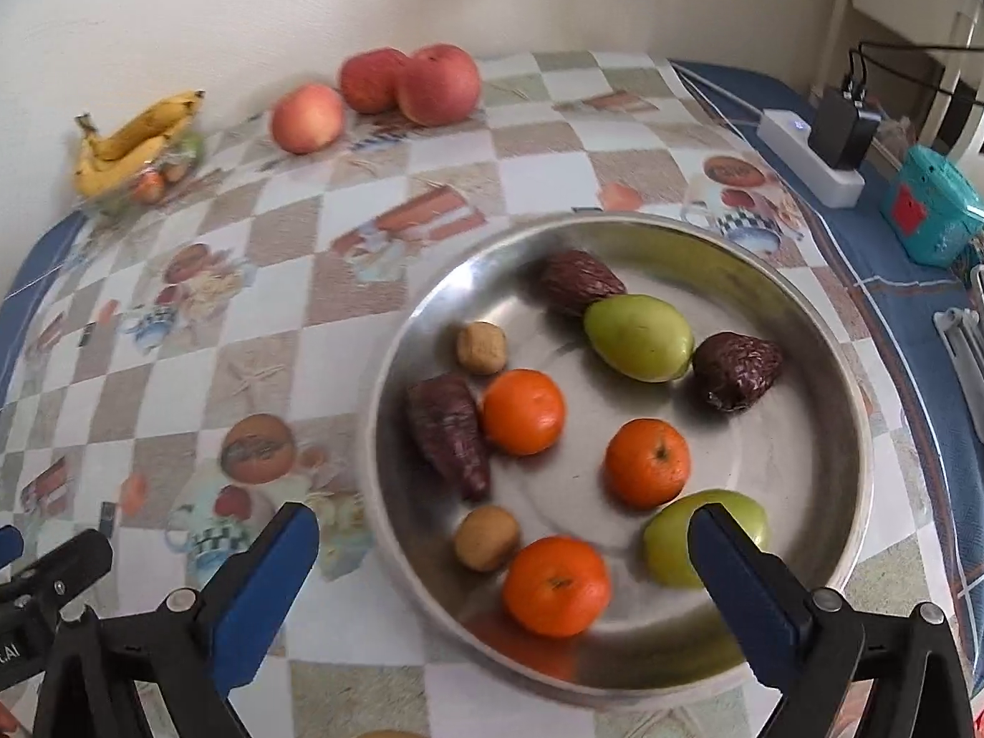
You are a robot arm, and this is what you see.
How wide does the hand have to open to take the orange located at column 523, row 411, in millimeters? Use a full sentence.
The width of the orange located at column 523, row 411 is 36 mm.
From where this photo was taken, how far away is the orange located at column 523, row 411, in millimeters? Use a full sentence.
The orange located at column 523, row 411 lies at roughly 180 mm from the camera.
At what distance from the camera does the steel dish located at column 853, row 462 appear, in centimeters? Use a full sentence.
The steel dish located at column 853, row 462 is at a depth of 15.2 cm.
